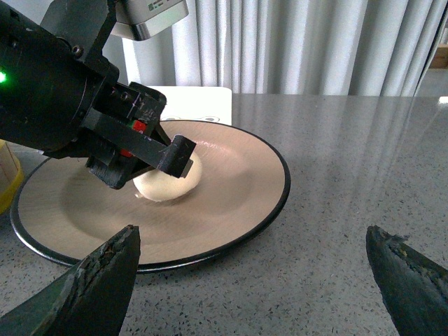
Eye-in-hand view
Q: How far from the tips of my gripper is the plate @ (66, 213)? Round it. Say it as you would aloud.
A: eighteen centimetres
